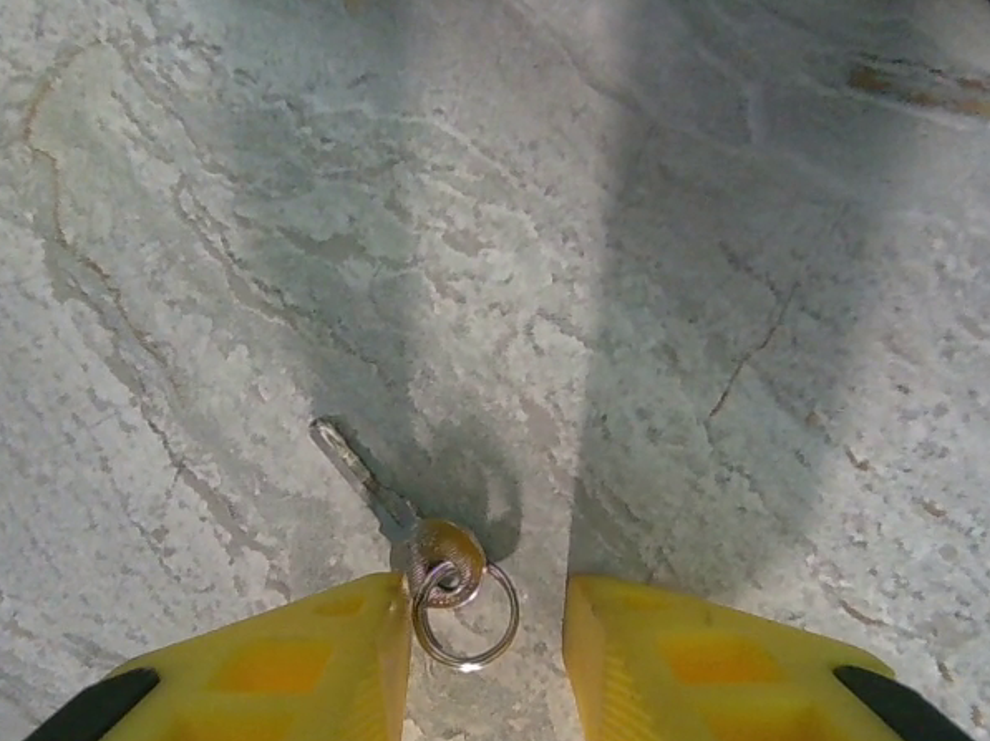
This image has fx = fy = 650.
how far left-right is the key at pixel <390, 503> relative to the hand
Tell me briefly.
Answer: 1.6 centimetres left, more or less.
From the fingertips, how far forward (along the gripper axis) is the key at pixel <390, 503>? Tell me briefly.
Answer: Around 0.9 centimetres to go.
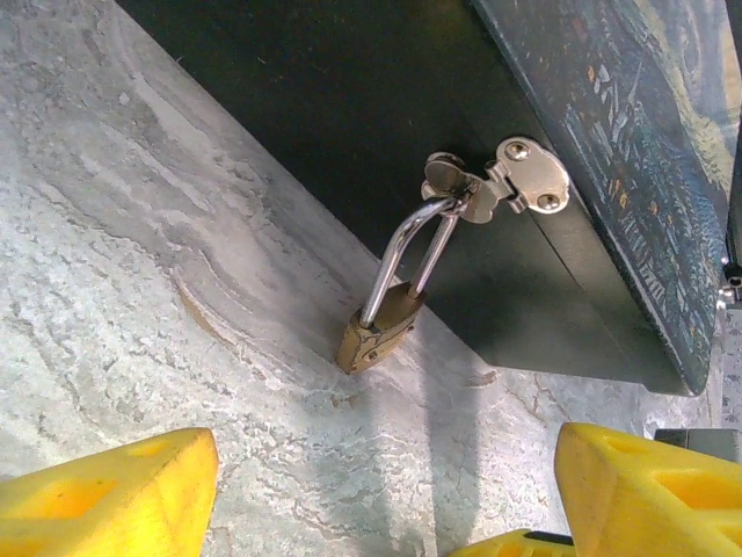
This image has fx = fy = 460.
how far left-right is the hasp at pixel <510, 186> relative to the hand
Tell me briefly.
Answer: 2.9 centimetres right, more or less.
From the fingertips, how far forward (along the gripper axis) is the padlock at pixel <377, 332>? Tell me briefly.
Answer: Around 4.9 centimetres to go.
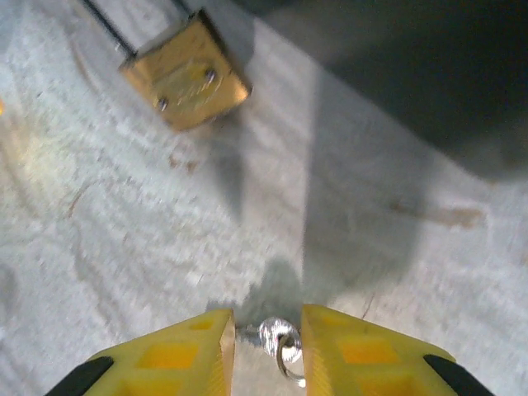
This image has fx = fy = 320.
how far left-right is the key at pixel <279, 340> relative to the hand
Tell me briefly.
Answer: 0.3 centimetres right, more or less.
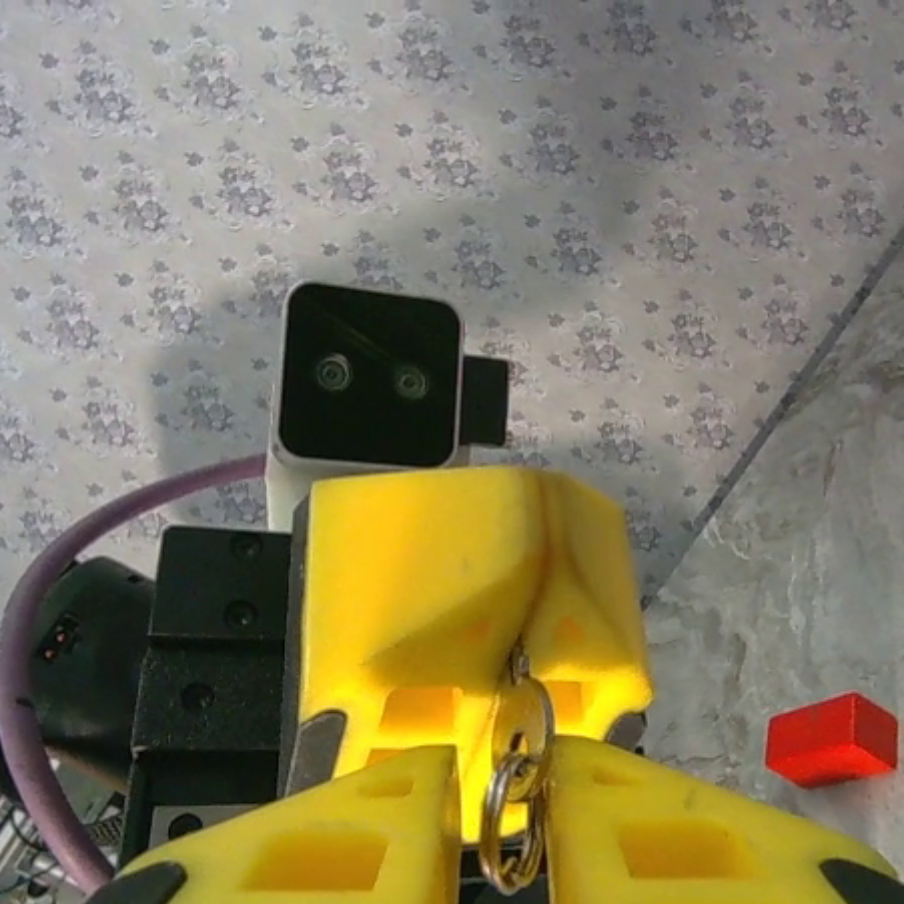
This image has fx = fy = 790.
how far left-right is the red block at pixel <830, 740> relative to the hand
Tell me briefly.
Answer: 16.6 centimetres right, more or less.
